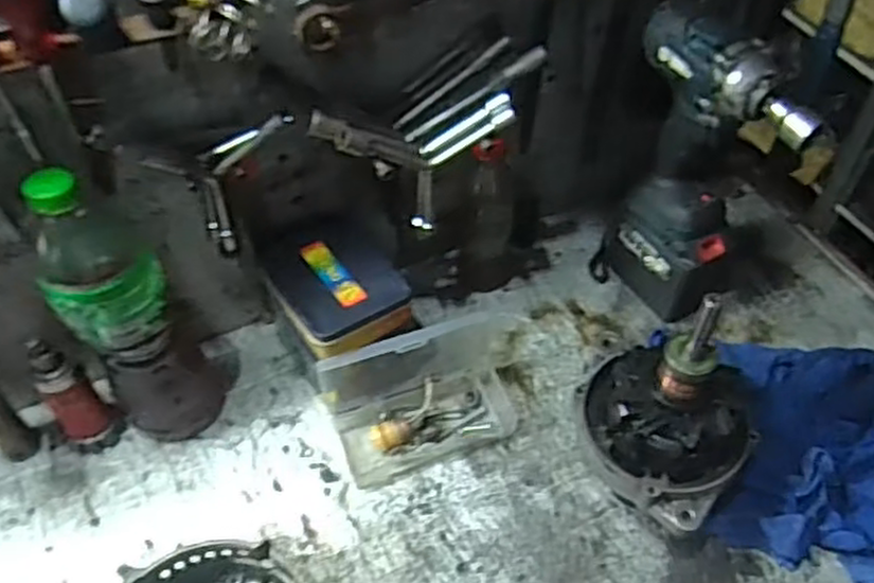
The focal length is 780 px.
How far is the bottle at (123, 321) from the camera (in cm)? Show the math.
Edges: (30, 174), (209, 428)
Real span ~ 24.5 cm
Span in the image = sqrt((209 - 30)**2 + (428 - 174)**2) = 311 px
Distance = focal length * real span / span in the image = 780 * 24.5 / 311 = 61.4 cm
